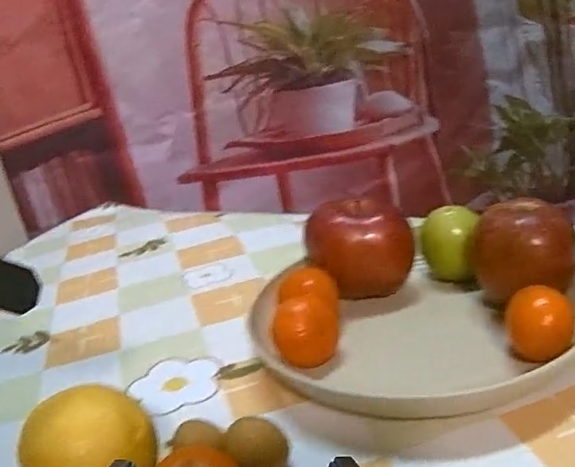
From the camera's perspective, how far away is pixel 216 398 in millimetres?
299

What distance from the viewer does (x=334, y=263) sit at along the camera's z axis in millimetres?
343

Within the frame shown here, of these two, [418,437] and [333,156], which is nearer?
[418,437]

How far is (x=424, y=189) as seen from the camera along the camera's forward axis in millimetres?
1062

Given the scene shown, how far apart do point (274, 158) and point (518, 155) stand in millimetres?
472

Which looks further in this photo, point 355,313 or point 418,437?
point 355,313

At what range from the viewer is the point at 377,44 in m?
0.967

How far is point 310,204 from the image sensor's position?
1.026 metres

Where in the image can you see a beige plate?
(420,388)

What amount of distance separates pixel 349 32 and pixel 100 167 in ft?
1.518

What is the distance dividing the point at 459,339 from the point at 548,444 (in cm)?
8.9

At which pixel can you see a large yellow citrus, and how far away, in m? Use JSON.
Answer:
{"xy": [88, 437], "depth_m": 0.209}

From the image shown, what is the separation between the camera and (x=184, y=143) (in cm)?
94.9

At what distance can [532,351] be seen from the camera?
25.9 cm

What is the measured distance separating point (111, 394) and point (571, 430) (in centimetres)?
19.5

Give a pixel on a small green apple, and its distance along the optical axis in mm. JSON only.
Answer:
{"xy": [450, 241], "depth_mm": 349}

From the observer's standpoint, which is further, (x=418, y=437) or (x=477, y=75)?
(x=477, y=75)

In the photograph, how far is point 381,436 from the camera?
248mm

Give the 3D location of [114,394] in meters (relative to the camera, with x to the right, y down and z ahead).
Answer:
(-0.071, 0.065, 0.230)

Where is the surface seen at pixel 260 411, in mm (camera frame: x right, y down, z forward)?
(-13, 87, 282)
